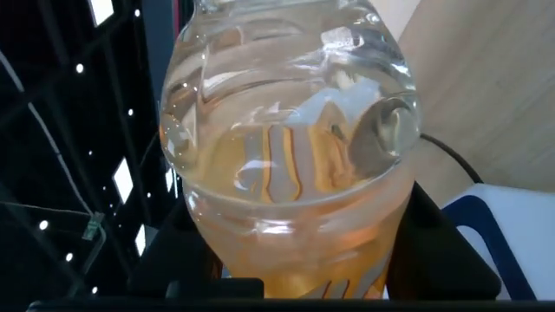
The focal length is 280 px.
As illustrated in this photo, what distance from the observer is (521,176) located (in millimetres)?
195

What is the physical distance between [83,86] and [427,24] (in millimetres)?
3504

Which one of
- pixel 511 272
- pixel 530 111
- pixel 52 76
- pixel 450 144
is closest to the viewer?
pixel 511 272

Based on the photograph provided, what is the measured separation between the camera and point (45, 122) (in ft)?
9.016

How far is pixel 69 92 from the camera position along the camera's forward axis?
2.885 meters

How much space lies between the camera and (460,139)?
0.841ft

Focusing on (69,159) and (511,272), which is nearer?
(511,272)

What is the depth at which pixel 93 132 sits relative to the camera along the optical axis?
10.643ft

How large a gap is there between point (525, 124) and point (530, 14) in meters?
0.085

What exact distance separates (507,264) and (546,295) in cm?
1.6

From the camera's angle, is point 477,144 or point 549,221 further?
point 477,144

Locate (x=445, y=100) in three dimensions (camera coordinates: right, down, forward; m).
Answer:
(0.174, -0.058, 0.286)

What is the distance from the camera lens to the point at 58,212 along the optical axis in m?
3.090

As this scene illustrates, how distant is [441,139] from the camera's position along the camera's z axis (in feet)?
0.921

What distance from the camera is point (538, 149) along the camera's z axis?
0.186 meters

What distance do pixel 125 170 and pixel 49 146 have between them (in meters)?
1.044

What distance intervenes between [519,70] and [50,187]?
3.729m

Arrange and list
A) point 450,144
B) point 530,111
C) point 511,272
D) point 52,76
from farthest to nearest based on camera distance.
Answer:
1. point 52,76
2. point 450,144
3. point 530,111
4. point 511,272

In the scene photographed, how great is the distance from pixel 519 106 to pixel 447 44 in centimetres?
12.3

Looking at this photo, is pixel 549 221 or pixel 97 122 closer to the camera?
pixel 549 221

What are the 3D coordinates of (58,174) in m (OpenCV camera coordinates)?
(-2.276, 0.188, 2.991)

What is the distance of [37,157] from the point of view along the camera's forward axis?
108.76 inches

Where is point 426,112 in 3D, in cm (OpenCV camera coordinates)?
(16.9, -5.0, 31.5)
